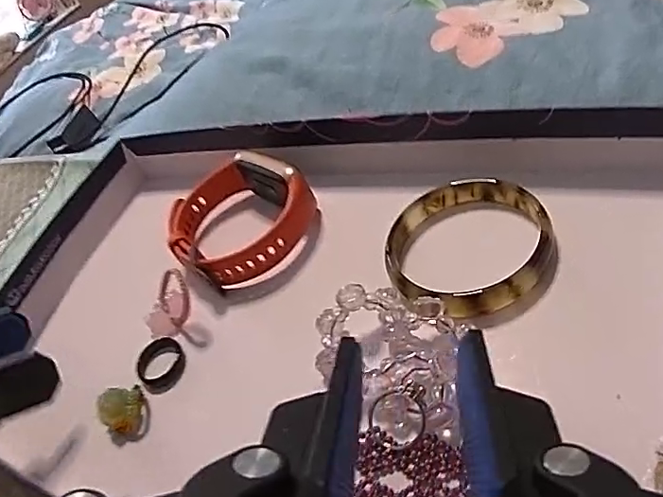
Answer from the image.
Hey, how wide's the orange watch (inches)? Digits only.
Answer: 2.4
From the camera, how far is the orange watch (inches)? Digits only.
Answer: 9.7
What is the depth value of the tray (inches)? Digits only.
Answer: 6.7
